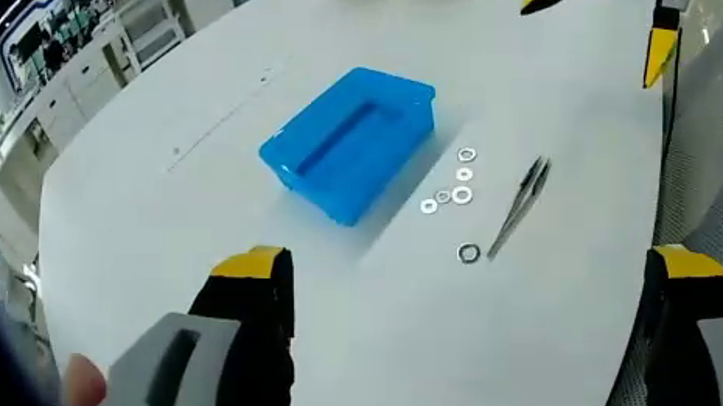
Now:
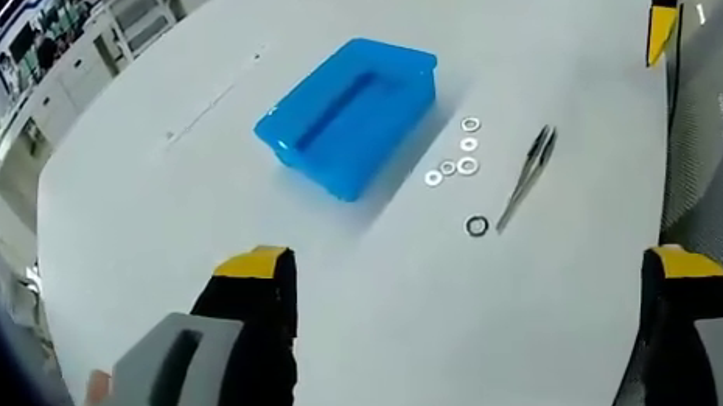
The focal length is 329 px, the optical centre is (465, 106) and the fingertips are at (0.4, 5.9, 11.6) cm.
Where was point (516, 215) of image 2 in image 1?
[507, 242]
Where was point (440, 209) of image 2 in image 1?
[435, 236]
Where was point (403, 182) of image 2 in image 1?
[399, 210]
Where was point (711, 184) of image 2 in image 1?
[702, 217]
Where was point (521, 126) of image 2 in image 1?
[516, 157]
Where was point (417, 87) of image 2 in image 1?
[416, 118]
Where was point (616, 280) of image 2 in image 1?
[603, 307]
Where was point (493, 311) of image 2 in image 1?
[482, 336]
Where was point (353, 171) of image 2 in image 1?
[352, 197]
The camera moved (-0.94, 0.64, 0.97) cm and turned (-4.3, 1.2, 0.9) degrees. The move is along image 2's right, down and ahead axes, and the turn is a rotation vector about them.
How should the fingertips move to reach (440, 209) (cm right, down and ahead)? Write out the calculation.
Same point in image 1: (435, 236)
Lens distortion: small
Without the rotation = (435, 236) rotated by (4.3, -1.2, -0.9) degrees = (431, 209)
Shift in x = 431 − 440 = -9 px, too small to triangulate
Estimated depth ≈ 26.3 cm
Right of the camera ≈ -2.1 cm
Down from the camera ≈ 8.6 cm
Offset = (right, down, depth) − fingertips = (-2.1, 8.6, 26.3) − (0.4, 5.9, 11.6) = (-2.5, 2.7, 14.7) cm
Would closing now pinch that exact spot? no
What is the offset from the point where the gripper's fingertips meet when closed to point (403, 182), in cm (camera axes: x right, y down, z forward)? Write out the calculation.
Same point in image 1: (399, 210)
Lens distortion: small
Without the rotation = (399, 210) rotated by (4.3, -1.2, -0.9) degrees = (395, 185)
Shift in x = 395 − 403 = -8 px, too small to triangulate
Estimated depth ≈ 28.4 cm
Right of the camera ≈ -5.5 cm
Down from the camera ≈ 6.8 cm
Offset = (right, down, depth) − fingertips = (-5.5, 6.8, 28.4) − (0.4, 5.9, 11.6) = (-5.9, 0.9, 16.8) cm
Would closing now pinch that exact spot? no
